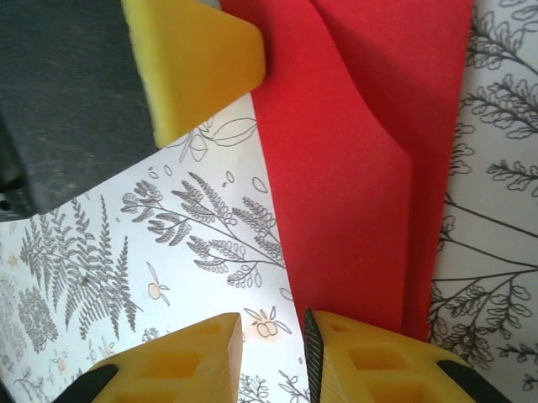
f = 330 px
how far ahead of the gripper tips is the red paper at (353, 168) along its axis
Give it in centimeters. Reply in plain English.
1.0 cm along the approach axis.
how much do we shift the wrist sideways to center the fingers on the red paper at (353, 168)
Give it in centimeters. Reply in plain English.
That's 2.0 cm to the right.
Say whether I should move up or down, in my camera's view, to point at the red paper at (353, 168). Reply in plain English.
Up in the wrist-cam view.
